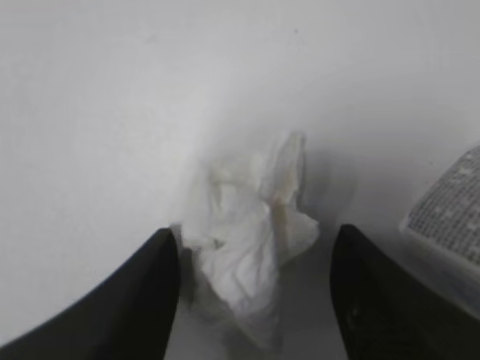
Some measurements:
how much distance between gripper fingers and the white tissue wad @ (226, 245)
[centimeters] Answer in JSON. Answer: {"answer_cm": 2.1}
